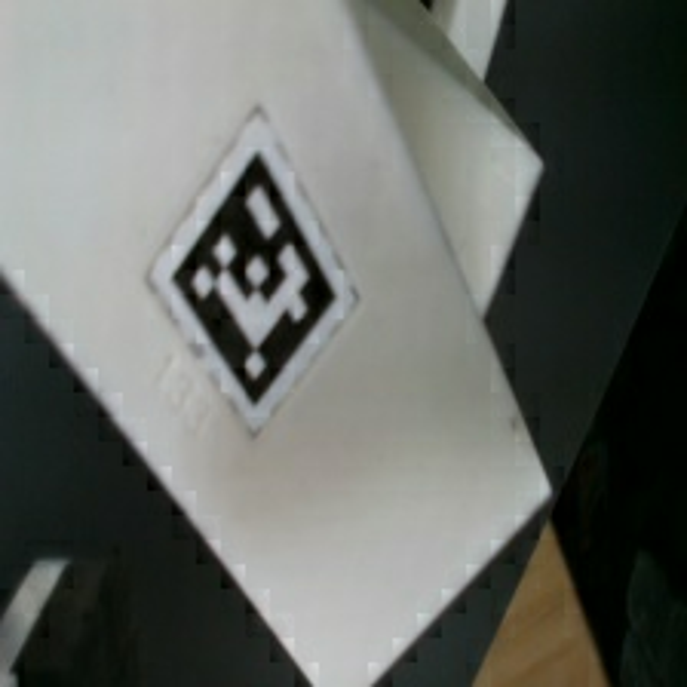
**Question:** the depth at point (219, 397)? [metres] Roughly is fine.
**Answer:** 0.09 metres

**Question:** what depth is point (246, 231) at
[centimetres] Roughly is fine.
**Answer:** 8 centimetres

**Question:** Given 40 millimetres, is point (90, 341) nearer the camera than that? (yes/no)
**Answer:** no

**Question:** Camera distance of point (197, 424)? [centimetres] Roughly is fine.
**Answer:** 9 centimetres

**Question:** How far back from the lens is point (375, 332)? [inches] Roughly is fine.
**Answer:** 3 inches

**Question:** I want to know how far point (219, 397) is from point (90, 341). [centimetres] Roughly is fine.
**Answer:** 2 centimetres

